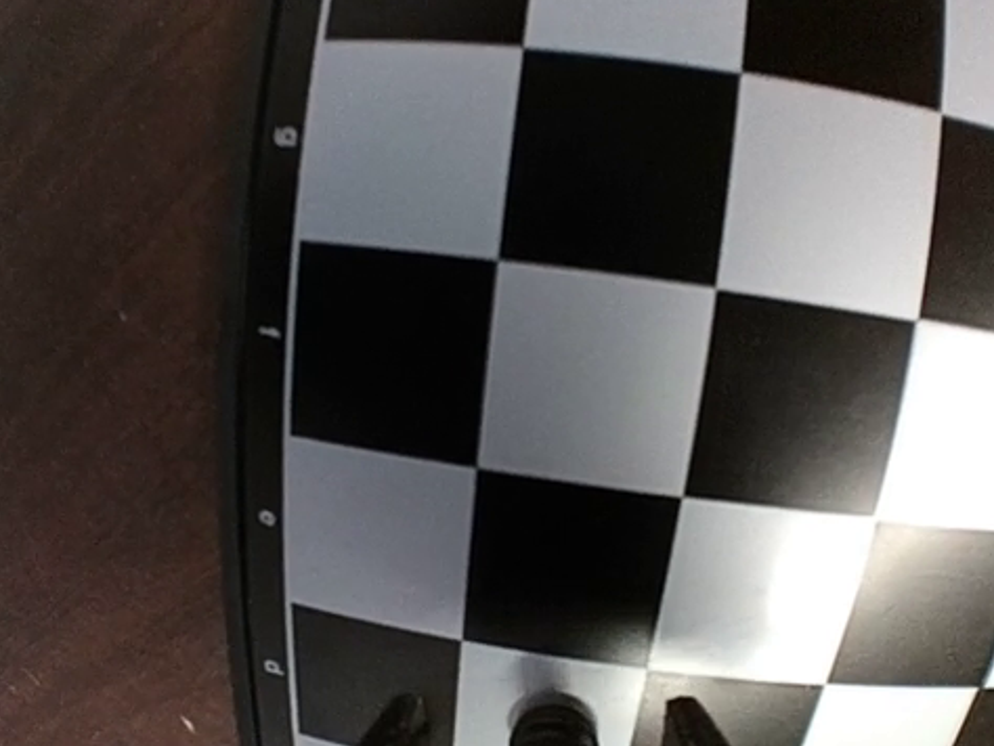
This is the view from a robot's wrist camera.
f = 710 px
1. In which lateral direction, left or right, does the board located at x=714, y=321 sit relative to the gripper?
Right.
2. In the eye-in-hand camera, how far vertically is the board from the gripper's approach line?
5.1 centimetres up.
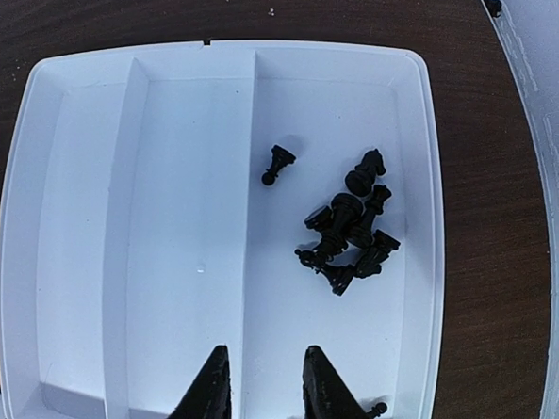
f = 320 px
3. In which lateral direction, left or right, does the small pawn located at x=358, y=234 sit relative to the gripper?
Right.
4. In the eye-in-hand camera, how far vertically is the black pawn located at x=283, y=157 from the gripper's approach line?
2.9 centimetres up.
